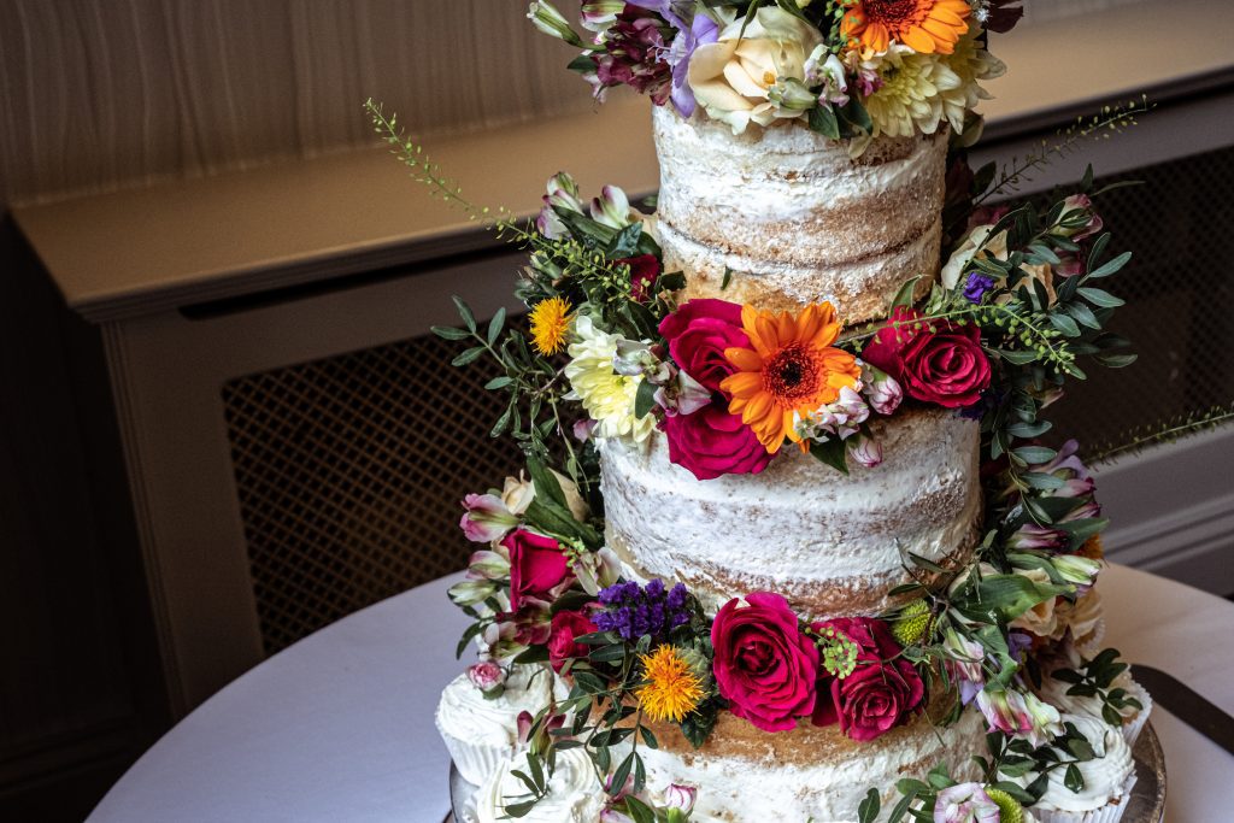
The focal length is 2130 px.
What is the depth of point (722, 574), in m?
1.091
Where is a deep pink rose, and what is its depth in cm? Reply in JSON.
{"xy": [764, 662], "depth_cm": 106.2}
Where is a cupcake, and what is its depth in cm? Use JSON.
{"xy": [489, 715], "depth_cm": 124.2}
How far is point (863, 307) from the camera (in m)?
1.061
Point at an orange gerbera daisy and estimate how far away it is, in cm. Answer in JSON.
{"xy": [786, 370], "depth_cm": 101.8}
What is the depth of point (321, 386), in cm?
184.2
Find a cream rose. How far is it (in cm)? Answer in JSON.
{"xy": [752, 68], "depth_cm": 99.1}
